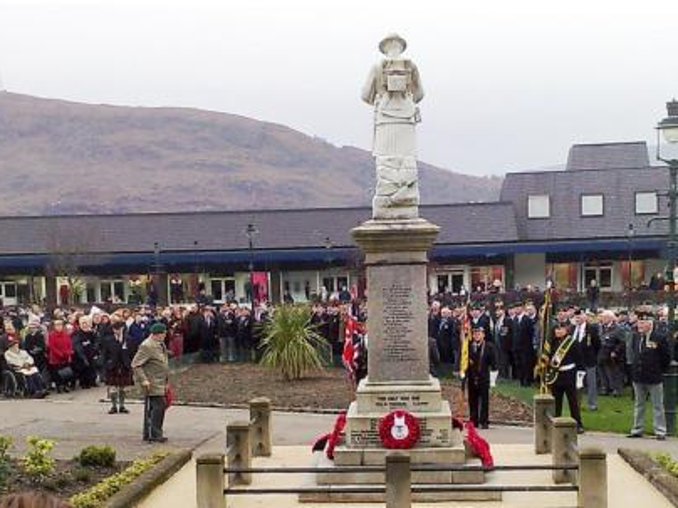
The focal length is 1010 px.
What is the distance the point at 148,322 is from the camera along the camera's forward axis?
24770 mm

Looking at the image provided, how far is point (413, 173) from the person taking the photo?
1310 centimetres

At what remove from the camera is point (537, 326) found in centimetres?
2262

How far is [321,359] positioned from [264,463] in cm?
1130

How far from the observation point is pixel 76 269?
169 feet

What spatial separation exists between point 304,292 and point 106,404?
33.5 metres

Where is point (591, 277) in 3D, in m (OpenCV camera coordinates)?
(13.72, 1.28, 54.36)

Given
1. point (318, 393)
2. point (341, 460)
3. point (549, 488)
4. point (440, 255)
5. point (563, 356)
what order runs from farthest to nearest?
1. point (440, 255)
2. point (318, 393)
3. point (563, 356)
4. point (341, 460)
5. point (549, 488)

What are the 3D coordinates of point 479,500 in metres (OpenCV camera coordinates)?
(1.62, 2.85, 11.62)

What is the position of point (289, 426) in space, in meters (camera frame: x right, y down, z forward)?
(-0.86, 3.02, 17.71)

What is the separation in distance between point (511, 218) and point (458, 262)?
11.9ft

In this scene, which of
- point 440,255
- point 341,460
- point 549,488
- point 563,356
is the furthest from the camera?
point 440,255

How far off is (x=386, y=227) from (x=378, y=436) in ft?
8.66

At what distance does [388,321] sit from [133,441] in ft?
18.5

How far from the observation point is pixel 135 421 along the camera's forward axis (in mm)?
18505

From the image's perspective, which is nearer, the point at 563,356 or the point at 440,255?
the point at 563,356

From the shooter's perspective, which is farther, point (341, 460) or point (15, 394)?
point (15, 394)

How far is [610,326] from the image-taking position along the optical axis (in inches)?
848

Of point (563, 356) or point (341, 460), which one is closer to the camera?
point (341, 460)

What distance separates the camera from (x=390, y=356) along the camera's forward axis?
13.0 metres

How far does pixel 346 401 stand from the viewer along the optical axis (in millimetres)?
20356

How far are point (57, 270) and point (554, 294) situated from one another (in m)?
25.2

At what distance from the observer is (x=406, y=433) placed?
39.7ft
